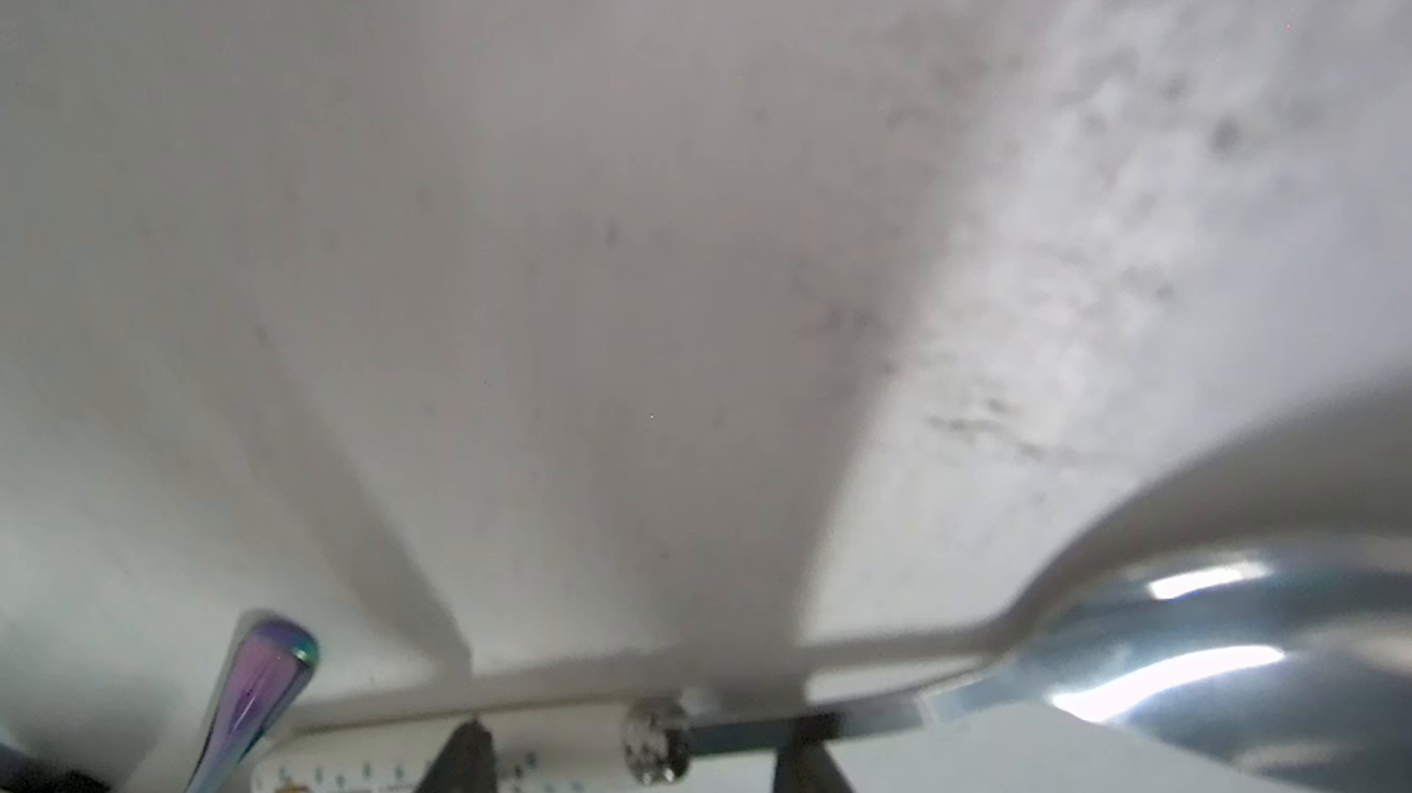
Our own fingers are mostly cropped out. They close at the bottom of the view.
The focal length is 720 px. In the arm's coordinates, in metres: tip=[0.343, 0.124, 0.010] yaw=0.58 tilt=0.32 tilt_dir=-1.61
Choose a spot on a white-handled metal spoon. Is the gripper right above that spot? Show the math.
White-handled metal spoon: pixel (1320, 671)
Where the gripper would land: (611, 765)
Gap right in the picture ≈ 0.058 m
Gap up in the picture ≈ 0.043 m
Picture right, in the arm's axes = (cos(yaw), sin(yaw)) = (cos(0.58), sin(0.58)) = (0.836, 0.548)
Picture up, in the arm's axes = (-sin(yaw), cos(yaw)) = (-0.548, 0.836)
Move = gap right * picture right + gap up * picture up = 0.058 * (0.836, 0.548) + 0.043 * (-0.548, 0.836) = (0.025, 0.068) m
Goal = tip + move = (0.343, 0.124) + (0.025, 0.068) = (0.368, 0.192) m
Distance to move = sqrt(0.025^2 + 0.068^2) = 0.072 m
Lined up (within 0.02 m)? 0.072 >= 0.02, so no
